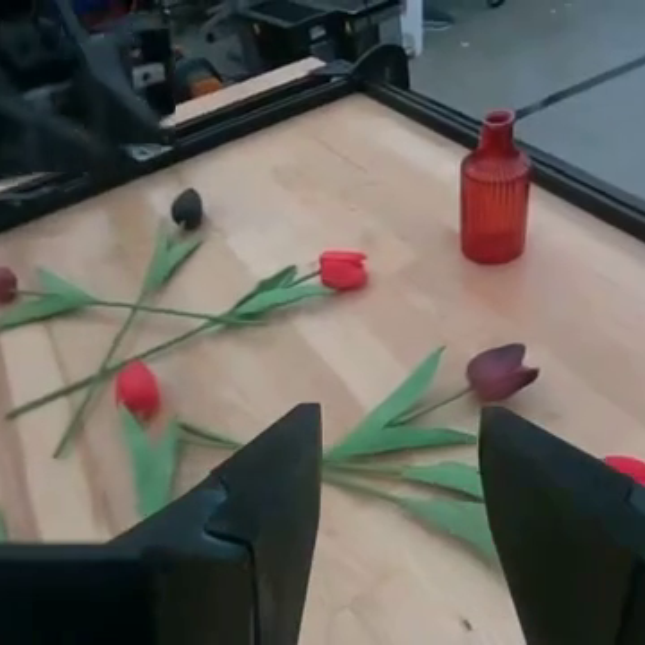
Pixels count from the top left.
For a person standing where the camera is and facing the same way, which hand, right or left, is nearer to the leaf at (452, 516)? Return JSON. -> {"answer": "right"}
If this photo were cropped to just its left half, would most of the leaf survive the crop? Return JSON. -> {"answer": "no"}
